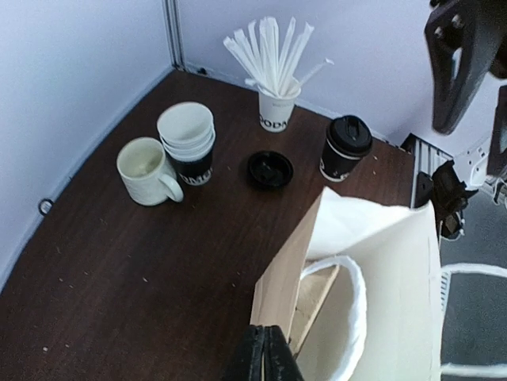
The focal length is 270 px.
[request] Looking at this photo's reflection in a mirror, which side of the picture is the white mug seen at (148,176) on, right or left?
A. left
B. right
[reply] B.
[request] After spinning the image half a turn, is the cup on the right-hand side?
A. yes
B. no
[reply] B.
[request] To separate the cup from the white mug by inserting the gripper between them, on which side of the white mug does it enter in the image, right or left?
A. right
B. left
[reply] A.
